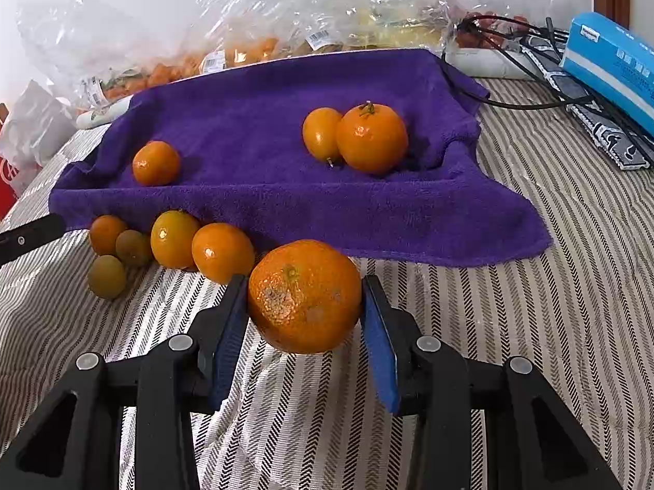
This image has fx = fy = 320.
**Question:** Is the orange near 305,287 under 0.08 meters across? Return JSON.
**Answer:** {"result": true}

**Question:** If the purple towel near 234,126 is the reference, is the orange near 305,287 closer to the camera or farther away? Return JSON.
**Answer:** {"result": "closer"}

